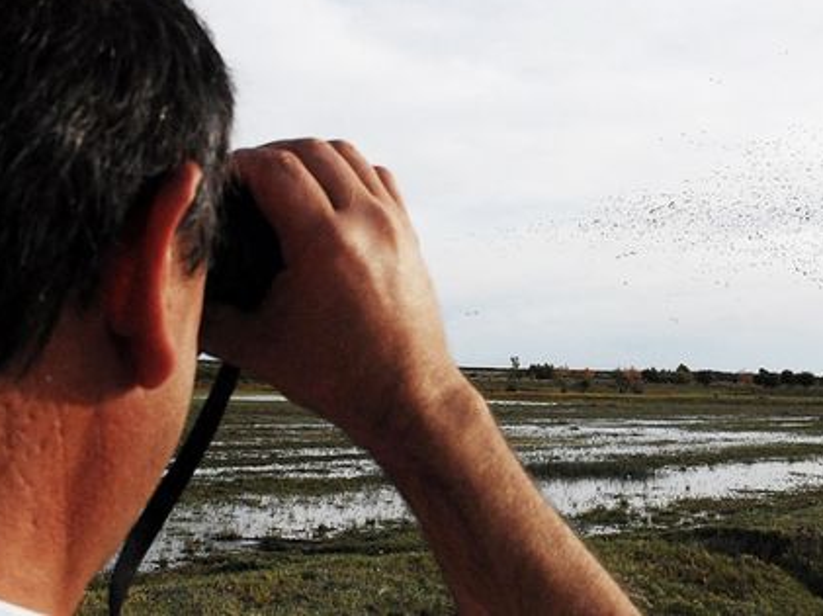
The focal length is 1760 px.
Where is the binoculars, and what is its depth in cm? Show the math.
Position in the image: (243, 253)
Edge pixels: (241, 309), (245, 186)
Apparent size = sqrt((245 - 241)^2 + (309 - 186)^2) = 123 px
Actual size ≈ 5.0 cm
Distance = focal length * actual size / apparent size = 1760 * 5.0 / 123 = 71.5 cm
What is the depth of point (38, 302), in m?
0.611
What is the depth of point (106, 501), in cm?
63.7
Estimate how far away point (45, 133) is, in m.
0.608
